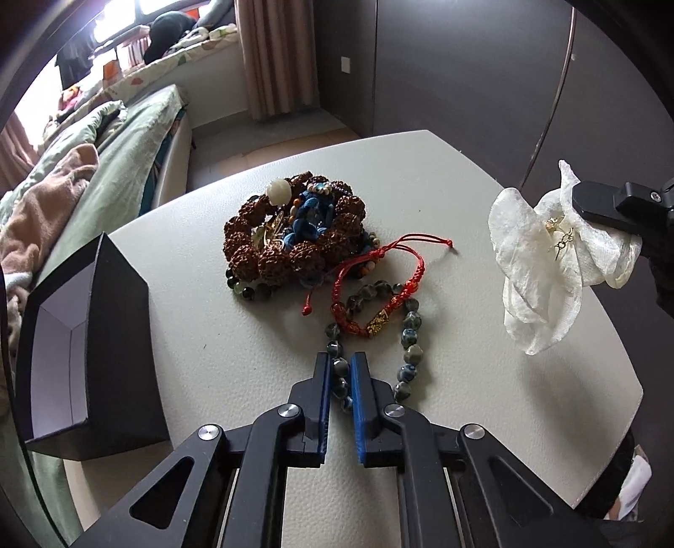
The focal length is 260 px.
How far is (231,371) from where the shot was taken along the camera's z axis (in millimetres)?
123

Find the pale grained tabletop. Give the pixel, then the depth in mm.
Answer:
[464,177], 200 mm

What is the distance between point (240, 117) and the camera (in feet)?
4.052

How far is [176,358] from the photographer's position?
126 mm

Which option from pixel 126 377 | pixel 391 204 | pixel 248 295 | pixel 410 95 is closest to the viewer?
pixel 126 377

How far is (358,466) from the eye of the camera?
0.098 m

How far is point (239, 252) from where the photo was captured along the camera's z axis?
0.129m

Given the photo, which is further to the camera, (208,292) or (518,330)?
(208,292)

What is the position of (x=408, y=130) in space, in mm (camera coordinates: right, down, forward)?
(242, -568, 755)

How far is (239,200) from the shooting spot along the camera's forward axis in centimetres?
19.4

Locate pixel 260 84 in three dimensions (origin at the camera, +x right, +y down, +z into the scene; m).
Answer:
(-0.425, -1.119, 1.013)

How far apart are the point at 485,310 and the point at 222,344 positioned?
0.152m

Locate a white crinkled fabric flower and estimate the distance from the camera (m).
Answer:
(535, 261), 0.075 m

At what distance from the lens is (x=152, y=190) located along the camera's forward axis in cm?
49.3

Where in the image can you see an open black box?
(110, 337)

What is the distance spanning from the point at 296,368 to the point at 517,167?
2.050 ft

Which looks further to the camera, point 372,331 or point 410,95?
point 410,95

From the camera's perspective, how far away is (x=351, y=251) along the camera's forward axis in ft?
0.448

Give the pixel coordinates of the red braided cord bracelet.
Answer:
(371, 295)

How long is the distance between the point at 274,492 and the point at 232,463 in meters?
0.025

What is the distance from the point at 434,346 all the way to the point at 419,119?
32.79 inches
